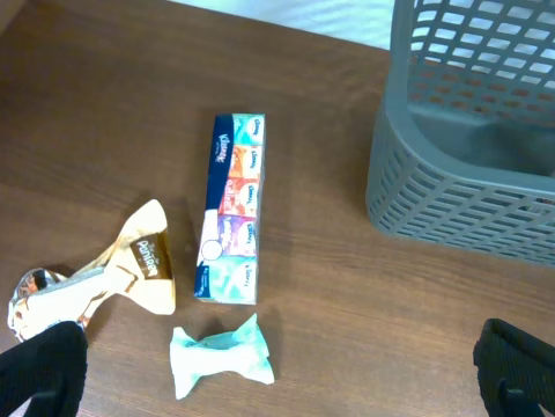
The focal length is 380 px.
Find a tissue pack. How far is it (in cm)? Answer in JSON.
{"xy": [228, 249], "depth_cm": 47.1}
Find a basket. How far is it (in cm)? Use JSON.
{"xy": [525, 80], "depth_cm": 54.6}
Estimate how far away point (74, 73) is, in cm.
62.6
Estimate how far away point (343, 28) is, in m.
0.675
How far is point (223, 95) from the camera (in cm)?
63.0
